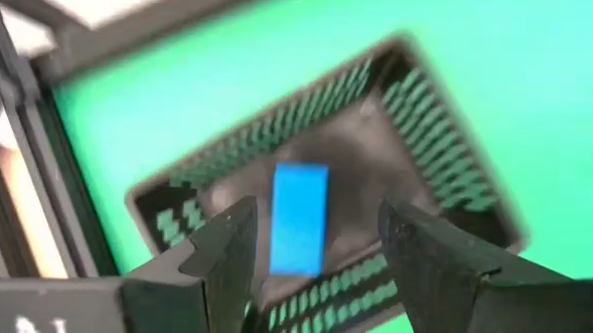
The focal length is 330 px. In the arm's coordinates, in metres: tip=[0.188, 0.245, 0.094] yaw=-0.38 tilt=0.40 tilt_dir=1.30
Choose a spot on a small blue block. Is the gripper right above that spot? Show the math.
Small blue block: at (299, 178)
Where the gripper would land: (312, 196)
Error right in the image: about -0.007 m
Error up in the image: about 0.010 m
Image right, in the arm's axes = (cos(yaw), sin(yaw)) = (cos(-0.38), sin(-0.38)) = (0.929, -0.371)
Image up, in the arm's axes = (-sin(yaw), cos(yaw)) = (0.371, 0.929)
Move = error right * image right + error up * image up = -0.007 * (0.929, -0.371) + 0.010 * (0.371, 0.929) = (-0.003, 0.012) m
Target = tip + move = (0.188, 0.245) + (-0.003, 0.012) = (0.185, 0.257) m
Length of the move = sqrt((-0.003)^2 + 0.012^2) = 0.012 m
Lined up (within 0.02 m)? 0.012 < 0.02, so yes
